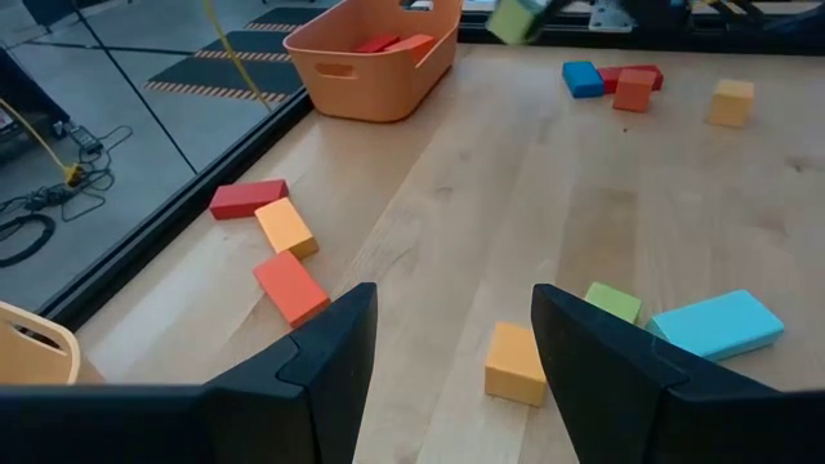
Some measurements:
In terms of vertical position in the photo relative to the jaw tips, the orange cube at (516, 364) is further down.
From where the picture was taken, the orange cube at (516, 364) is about 205 millimetres away.
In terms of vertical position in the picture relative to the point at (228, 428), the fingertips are further up.
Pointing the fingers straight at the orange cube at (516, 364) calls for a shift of 39 millimetres right and 74 millimetres down.
